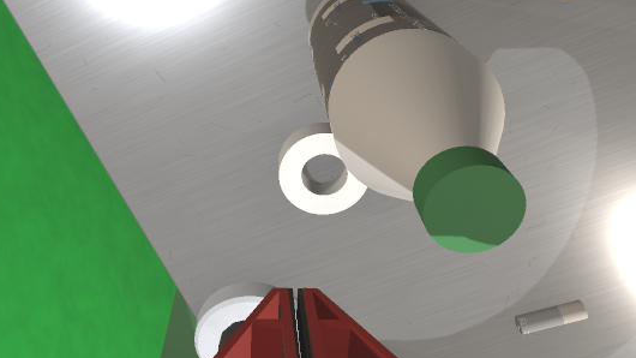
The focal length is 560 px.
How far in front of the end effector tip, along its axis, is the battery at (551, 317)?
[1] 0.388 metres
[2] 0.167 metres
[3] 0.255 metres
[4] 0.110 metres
3
